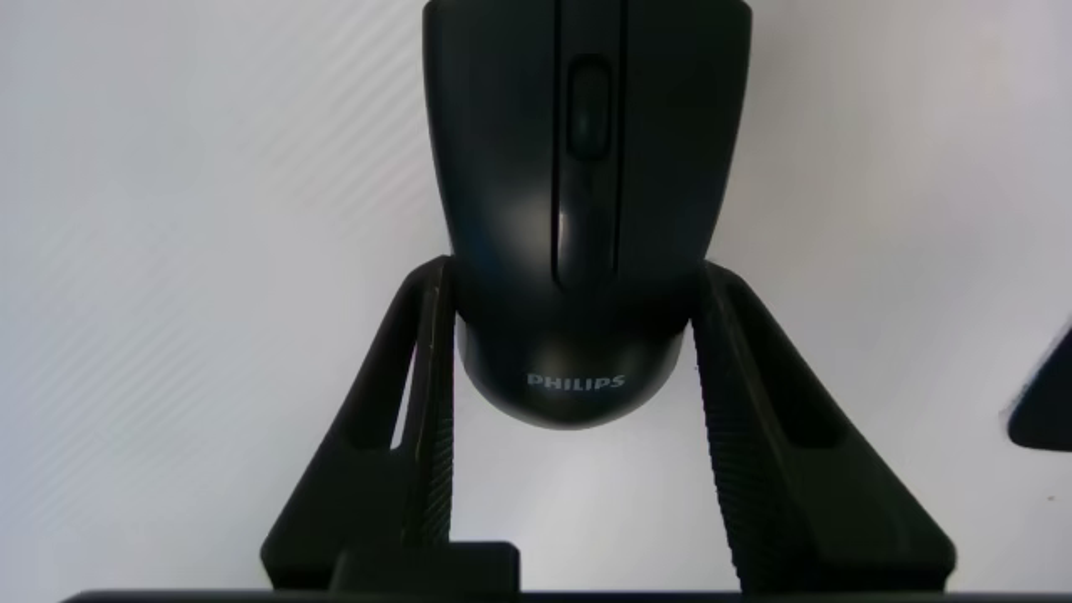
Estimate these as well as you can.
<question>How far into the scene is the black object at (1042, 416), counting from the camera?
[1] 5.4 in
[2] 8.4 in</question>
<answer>2</answer>
